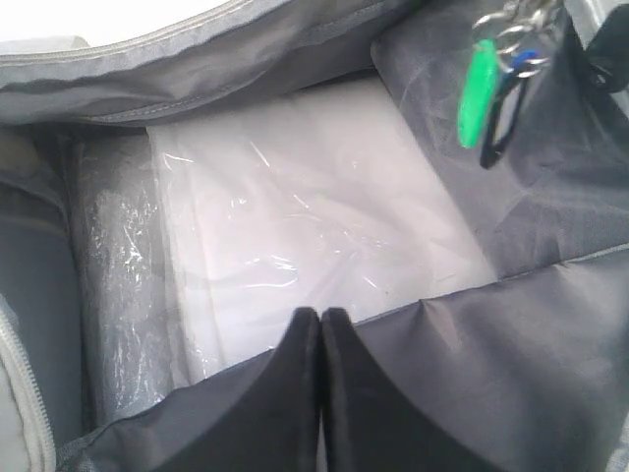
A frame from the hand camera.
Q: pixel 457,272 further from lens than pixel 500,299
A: Yep.
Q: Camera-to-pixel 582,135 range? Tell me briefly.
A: The depth is 0.247 m.
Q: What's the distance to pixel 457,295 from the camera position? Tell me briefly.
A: Estimated at 0.249 m.
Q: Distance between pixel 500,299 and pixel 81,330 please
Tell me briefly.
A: Around 0.226 m.
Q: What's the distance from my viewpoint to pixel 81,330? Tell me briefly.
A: I'd estimate 0.273 m.
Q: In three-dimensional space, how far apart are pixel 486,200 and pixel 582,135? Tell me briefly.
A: approx 0.056 m
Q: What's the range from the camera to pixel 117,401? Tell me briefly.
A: Somewhere near 0.259 m.
